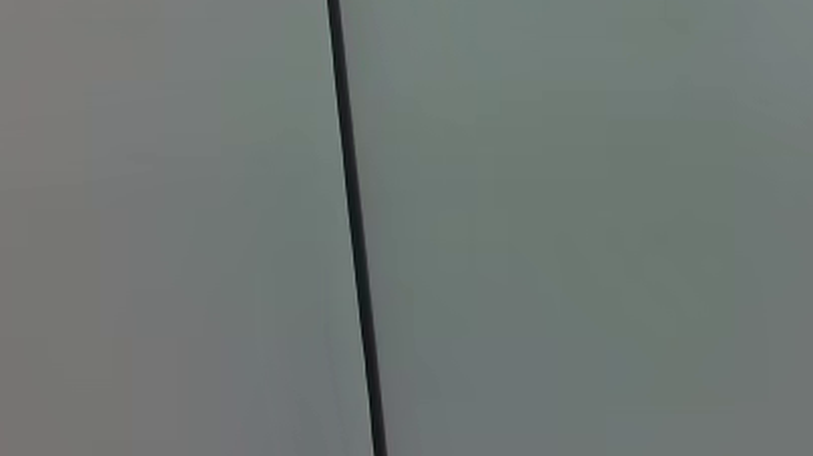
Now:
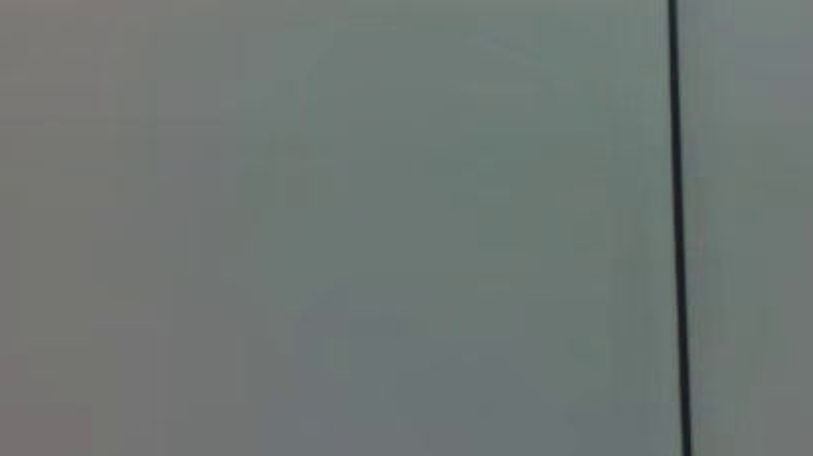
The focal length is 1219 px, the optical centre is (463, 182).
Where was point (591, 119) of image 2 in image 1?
[236, 140]
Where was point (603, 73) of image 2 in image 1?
[248, 74]
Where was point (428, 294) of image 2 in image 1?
[6, 417]
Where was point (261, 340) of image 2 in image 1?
out of view
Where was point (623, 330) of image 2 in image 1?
[301, 434]
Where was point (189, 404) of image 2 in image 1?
out of view
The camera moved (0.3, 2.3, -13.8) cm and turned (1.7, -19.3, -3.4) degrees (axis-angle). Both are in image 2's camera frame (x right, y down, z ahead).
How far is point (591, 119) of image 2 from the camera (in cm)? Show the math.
In image 1: (236, 140)
Lens distortion: small
Without the rotation = (236, 140) rotated by (-1.7, 19.3, 3.4) degrees = (652, 176)
Shift in x = 652 - 591 = 61 px
Pixels from centre = 652 - 463 = 189 px
Depth = (focal length * move right - pixels from centre * move ahead) / shift = (1219 * 0.3 - 189 * (-13.8)) / 61 = (365.7 - (-2608.2)) / 61 = 2973.9 / 61 = 48.8 cm
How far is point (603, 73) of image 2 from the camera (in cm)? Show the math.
In image 1: (248, 74)
Lens distortion: small
Without the rotation = (248, 74) rotated by (-1.7, 19.3, 3.4) degrees = (668, 111)
Shift in x = 668 - 603 = 65 px
Pixels from centre = 668 - 463 = 205 px
Depth = (focal length * move right - pixels from centre * move ahead) / shift = (1219 * 0.3 - 205 * (-13.8)) / 65 = (365.7 - (-2829)) / 65 = 3194.7 / 65 = 49.1 cm
